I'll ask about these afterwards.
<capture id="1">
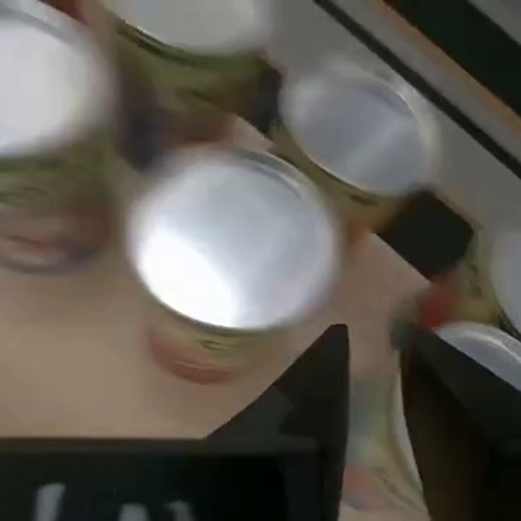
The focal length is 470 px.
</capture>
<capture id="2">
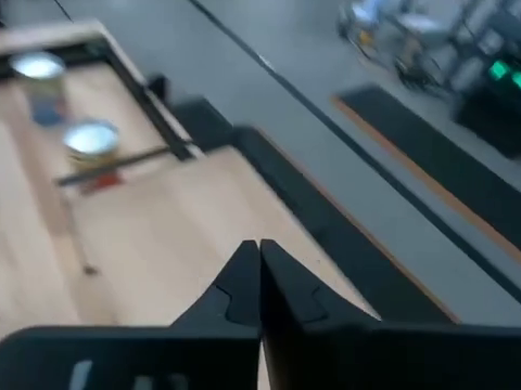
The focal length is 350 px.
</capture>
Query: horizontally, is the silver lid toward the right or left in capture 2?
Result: left
